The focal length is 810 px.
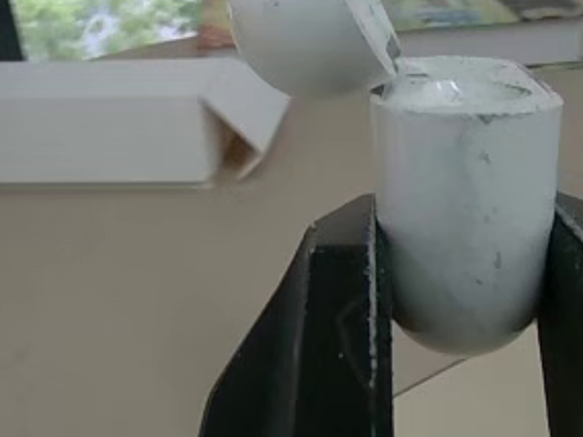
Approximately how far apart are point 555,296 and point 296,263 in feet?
0.089

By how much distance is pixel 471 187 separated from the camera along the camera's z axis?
7.7 cm

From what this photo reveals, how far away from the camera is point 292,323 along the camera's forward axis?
7.2 cm

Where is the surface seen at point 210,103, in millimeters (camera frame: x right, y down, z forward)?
(-41, -60, 426)

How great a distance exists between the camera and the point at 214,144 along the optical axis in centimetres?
44.8

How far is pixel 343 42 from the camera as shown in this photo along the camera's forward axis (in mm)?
91

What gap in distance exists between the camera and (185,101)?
425mm

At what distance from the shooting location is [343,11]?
8.9cm

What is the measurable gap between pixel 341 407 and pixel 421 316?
2.5 centimetres

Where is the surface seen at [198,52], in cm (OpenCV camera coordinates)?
(-6.5, -12.0, 58.9)

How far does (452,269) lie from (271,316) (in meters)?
0.020

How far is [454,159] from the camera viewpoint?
7.6cm

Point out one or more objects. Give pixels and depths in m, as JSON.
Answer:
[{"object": "small white plastic earbud case", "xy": [458, 218], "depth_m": 0.079}]

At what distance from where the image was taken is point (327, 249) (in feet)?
0.260
